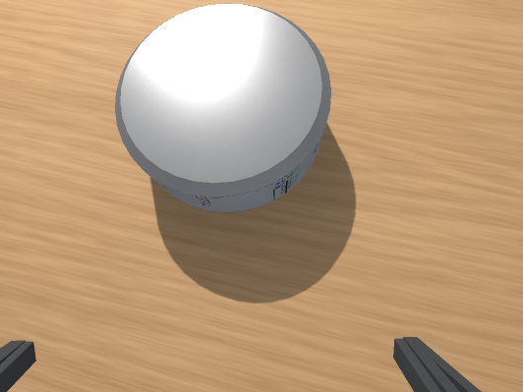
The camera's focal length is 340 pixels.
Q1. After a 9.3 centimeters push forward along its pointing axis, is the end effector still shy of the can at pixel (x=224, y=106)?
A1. no

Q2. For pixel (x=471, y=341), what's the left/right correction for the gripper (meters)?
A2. right by 0.093

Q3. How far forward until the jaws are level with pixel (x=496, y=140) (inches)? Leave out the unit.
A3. 3.3

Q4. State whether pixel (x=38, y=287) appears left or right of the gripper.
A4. left

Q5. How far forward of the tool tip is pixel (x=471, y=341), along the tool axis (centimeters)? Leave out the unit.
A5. 4.9

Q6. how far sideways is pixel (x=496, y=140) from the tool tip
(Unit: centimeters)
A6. right by 11.8

